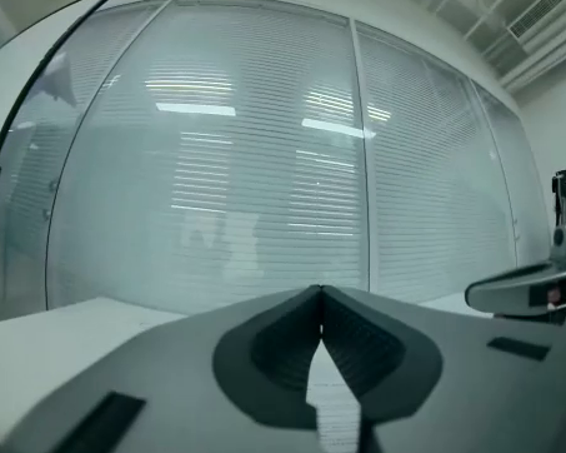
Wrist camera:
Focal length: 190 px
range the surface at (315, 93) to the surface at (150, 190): 64 centimeters
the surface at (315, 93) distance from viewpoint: 58 centimeters
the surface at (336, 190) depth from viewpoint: 56 centimeters
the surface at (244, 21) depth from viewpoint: 57 centimeters
